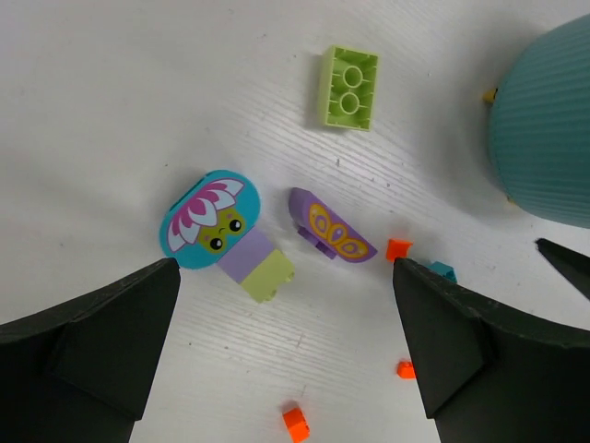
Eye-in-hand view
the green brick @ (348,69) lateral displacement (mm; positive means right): +38
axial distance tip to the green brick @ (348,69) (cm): 14
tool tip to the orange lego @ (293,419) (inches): 7
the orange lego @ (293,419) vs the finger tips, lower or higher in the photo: lower
